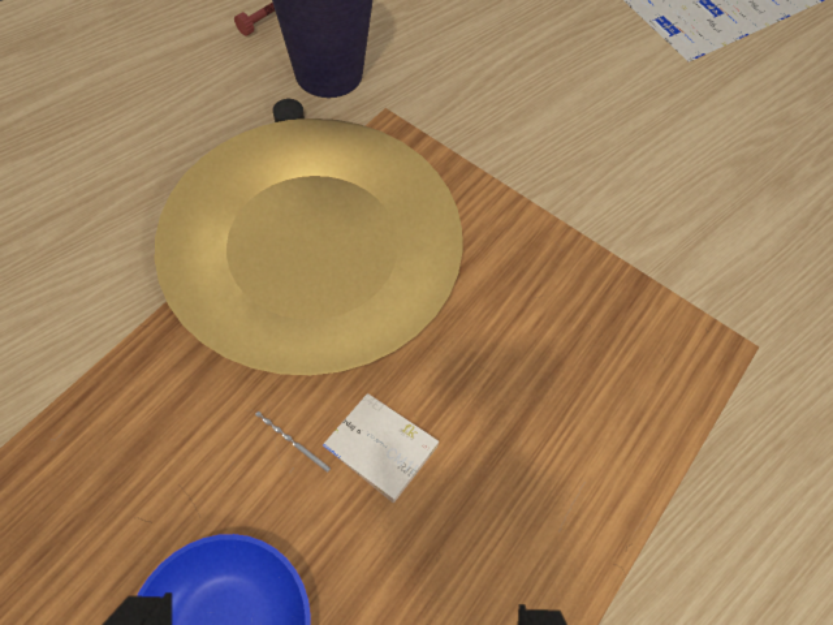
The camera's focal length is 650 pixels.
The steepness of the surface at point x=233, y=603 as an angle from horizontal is 0°.
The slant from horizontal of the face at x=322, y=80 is 83°.
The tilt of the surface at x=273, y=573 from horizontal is 45°.
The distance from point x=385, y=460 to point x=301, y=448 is 5.7 cm.
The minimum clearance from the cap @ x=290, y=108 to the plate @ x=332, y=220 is 0.9 cm.
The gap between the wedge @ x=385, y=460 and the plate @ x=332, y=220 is 2.3 cm.
